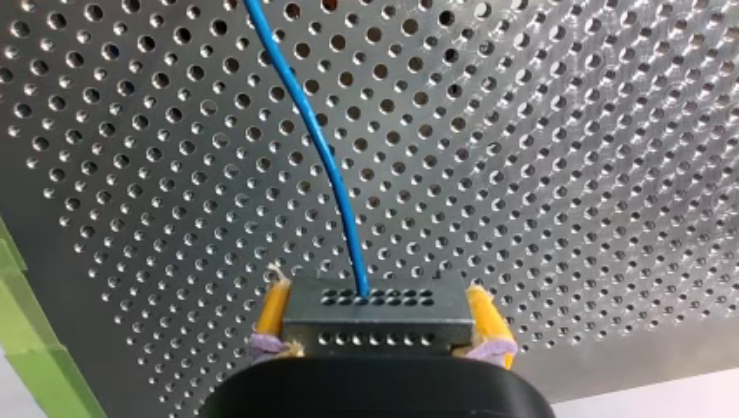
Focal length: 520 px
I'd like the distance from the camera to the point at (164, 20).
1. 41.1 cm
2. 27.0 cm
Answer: 2
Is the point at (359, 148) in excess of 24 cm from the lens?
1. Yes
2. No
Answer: 1
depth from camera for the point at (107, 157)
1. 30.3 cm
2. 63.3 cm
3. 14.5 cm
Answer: 1
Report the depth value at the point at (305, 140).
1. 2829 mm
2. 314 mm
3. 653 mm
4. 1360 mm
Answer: 2
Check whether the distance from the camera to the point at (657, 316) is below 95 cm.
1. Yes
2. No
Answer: 1
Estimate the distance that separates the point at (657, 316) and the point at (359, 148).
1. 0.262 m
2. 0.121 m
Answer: 1
